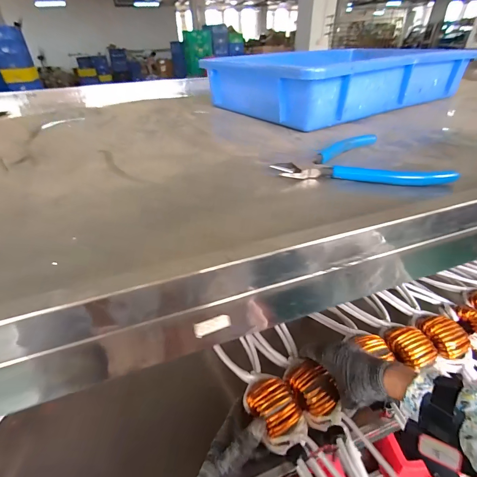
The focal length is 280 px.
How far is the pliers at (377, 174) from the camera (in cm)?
29.0
